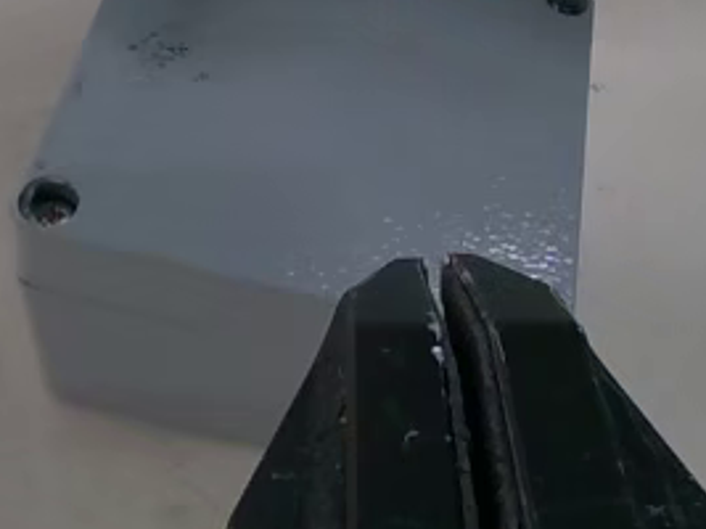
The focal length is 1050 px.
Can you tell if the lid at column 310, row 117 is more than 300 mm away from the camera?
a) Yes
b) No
b

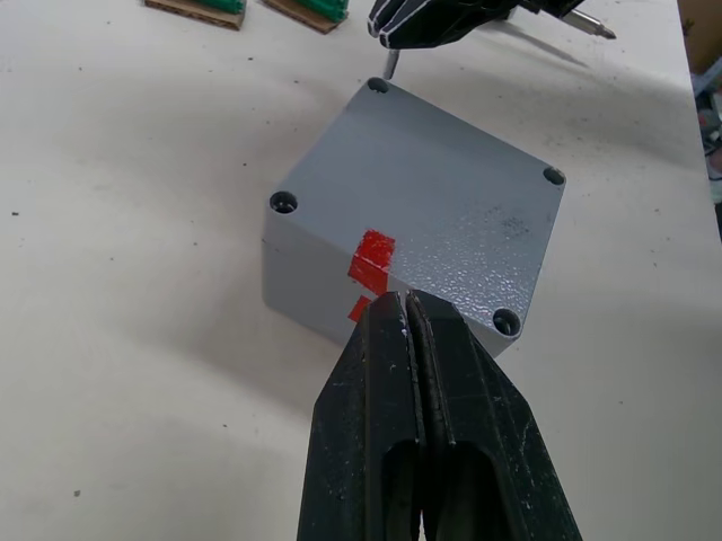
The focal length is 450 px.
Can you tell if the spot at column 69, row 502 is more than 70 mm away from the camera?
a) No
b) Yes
b

